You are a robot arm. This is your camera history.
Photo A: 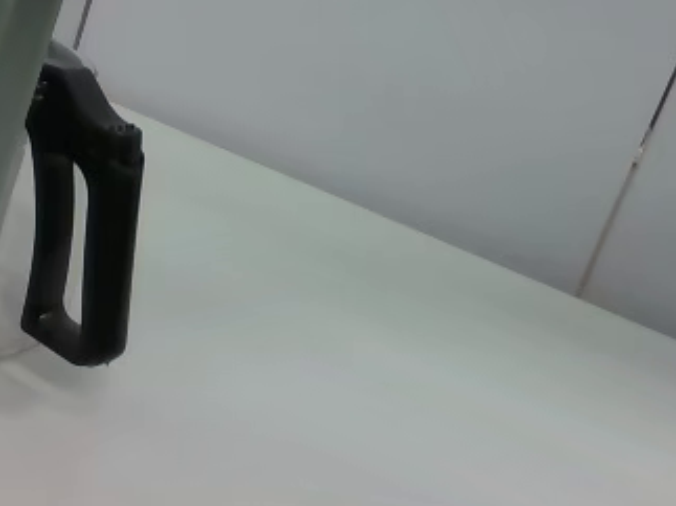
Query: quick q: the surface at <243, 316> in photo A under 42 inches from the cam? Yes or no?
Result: yes
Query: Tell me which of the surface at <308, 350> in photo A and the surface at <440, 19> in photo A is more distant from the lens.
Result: the surface at <440, 19> in photo A
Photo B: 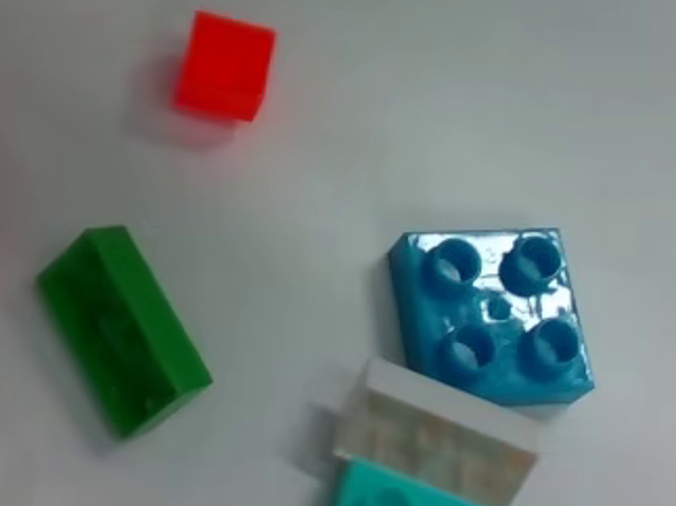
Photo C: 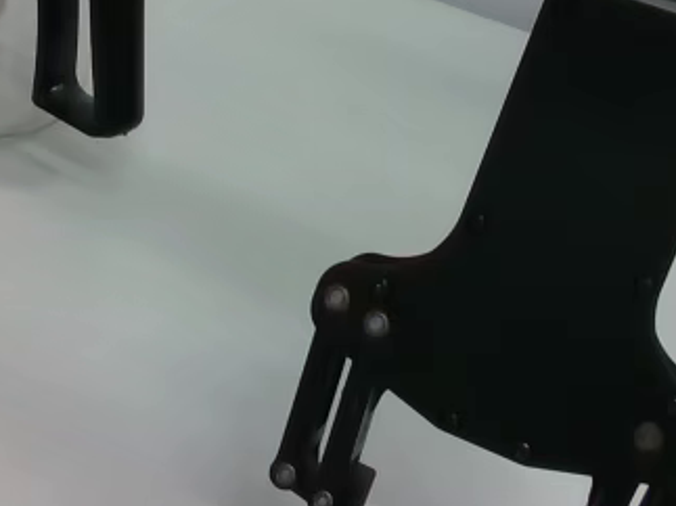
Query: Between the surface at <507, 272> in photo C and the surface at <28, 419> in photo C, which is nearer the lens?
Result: the surface at <507, 272> in photo C
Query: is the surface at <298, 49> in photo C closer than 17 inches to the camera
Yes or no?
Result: no
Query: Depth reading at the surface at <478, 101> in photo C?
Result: roughly 26.2 inches
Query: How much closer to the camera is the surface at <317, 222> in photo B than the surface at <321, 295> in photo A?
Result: 17.7 inches
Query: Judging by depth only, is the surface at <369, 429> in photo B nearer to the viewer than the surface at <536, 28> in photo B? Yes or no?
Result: yes
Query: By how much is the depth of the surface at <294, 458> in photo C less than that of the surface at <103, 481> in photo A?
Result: 6.7 inches
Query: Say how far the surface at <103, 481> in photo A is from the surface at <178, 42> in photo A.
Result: roughly 19.5 inches
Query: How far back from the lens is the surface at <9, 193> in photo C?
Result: roughly 17.4 inches
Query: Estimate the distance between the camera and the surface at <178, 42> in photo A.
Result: roughly 35.0 inches
